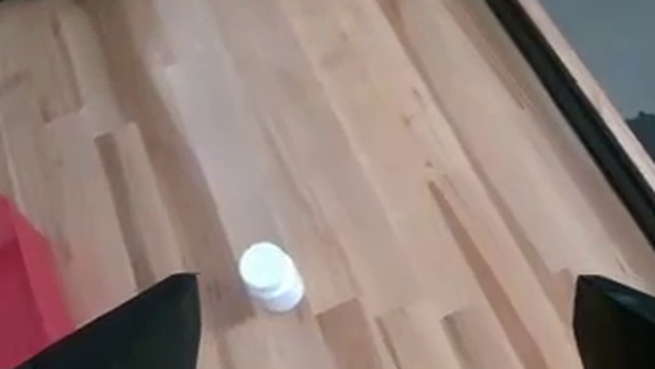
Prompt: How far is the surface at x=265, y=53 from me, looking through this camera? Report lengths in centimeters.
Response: 65.2 cm

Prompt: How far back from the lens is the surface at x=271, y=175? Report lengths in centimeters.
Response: 59.5 cm

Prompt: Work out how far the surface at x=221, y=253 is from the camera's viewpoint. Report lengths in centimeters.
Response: 57.0 cm

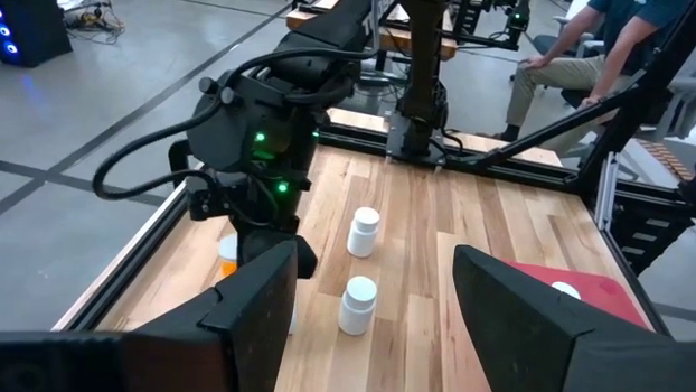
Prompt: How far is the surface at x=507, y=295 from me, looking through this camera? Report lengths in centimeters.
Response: 7.7 cm

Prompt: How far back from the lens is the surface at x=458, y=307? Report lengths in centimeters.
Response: 50.4 cm

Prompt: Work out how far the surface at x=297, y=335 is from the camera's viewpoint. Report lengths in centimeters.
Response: 44.0 cm

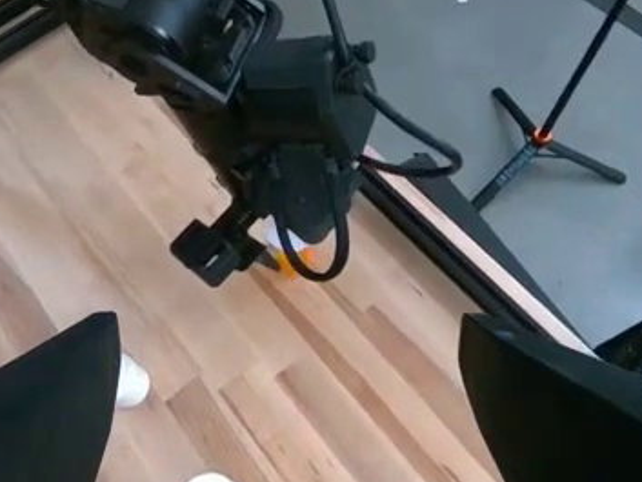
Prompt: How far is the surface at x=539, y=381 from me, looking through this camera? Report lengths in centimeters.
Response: 8.8 cm

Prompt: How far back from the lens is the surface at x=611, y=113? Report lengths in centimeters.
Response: 168.7 cm

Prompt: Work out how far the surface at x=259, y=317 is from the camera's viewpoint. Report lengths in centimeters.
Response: 55.1 cm

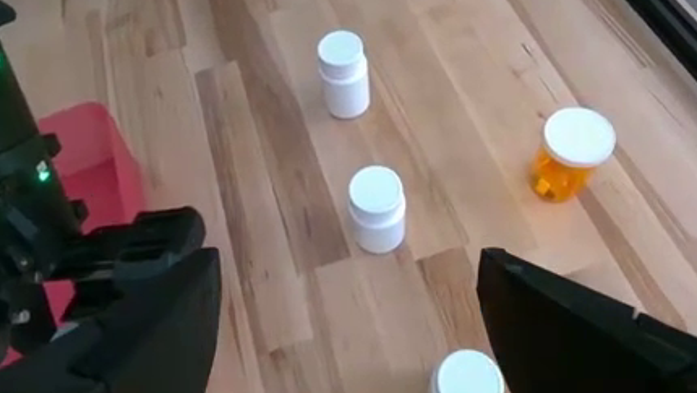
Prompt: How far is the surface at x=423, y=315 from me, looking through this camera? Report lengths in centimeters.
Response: 38.3 cm

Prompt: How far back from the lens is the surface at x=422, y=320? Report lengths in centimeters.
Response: 38.2 cm

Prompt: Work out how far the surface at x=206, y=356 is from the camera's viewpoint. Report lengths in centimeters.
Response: 9.3 cm

